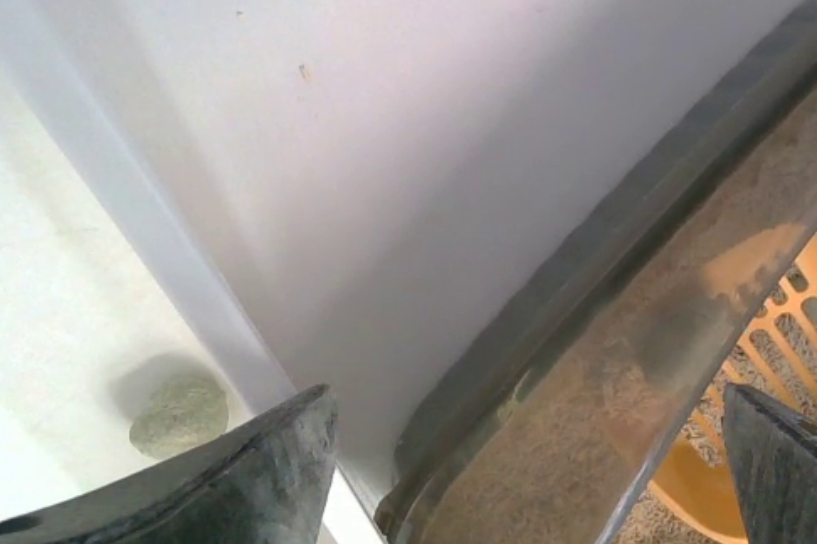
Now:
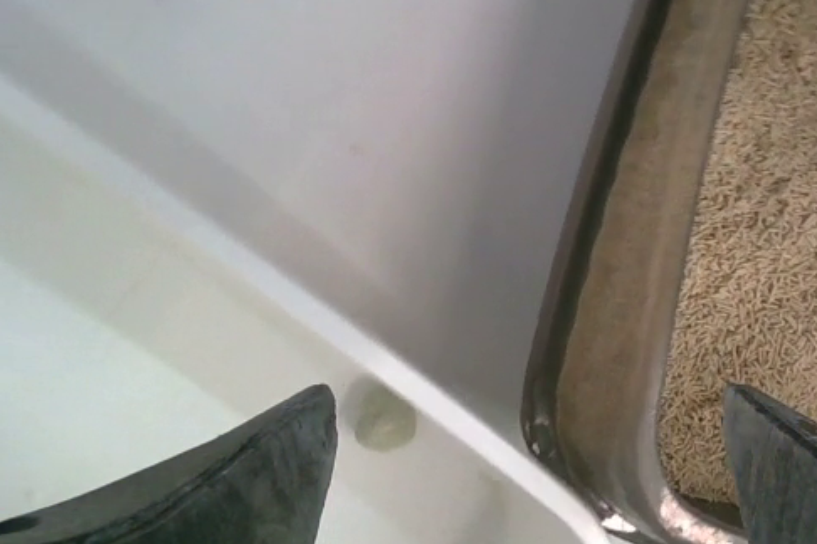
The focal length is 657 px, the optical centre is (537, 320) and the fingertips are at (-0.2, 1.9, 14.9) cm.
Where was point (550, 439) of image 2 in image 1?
[409, 538]
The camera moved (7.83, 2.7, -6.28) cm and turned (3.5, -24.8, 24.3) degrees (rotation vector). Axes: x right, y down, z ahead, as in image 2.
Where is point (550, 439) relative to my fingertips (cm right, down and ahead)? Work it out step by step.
In image 1: (409, 538)
Lens distortion: small
Without the rotation = (409, 538) rotated by (-3.5, 24.8, -24.3) degrees = (809, 566)
Shift in x = 809 - 550 = 259 px
Pixels from centre = 809 - 537 = 272 px
Depth = (focal length · move right - pixels from centre · move ahead) / shift = (657 · 7.83 - 272 · (-6.28)) / 259 = (5144.31 - (-1708.16)) / 259 = 6852.47 / 259 = 26.5 cm
Right of the camera = (x - centre x) · depth / focal length = (550 - 537) · 26.5 / 657 = 0.5 cm
Down from the camera = (y - centre y) · depth / focal length = (439 - 320) · 26.5 / 657 = 4.8 cm
Offset = (right, down, depth) - fingertips = (0.5, 4.8, 26.5) - (-0.2, 1.9, 14.9) = (0.7, 2.9, 11.6) cm
If I closed now, would that point be between the fingertips? no
